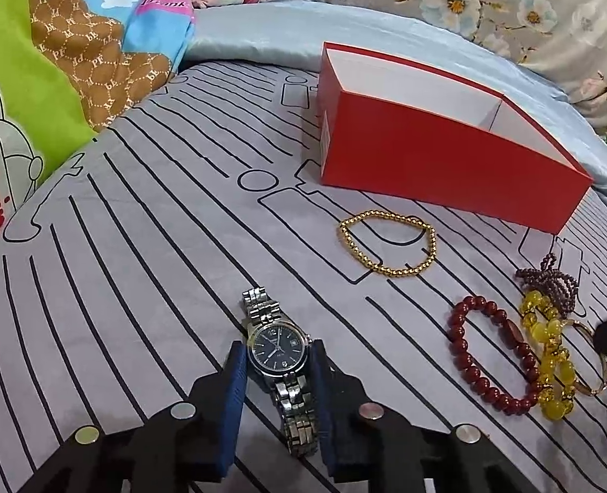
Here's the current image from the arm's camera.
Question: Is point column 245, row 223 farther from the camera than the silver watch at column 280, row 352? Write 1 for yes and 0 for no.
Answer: 1

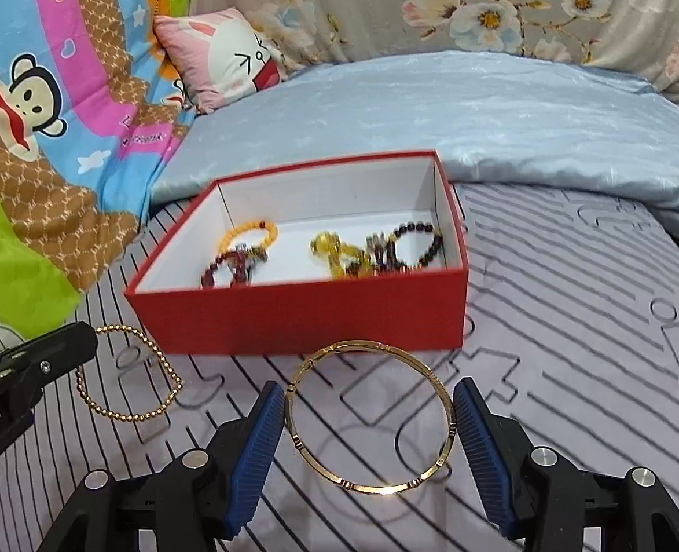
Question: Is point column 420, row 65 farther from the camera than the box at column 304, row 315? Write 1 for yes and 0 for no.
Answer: 1

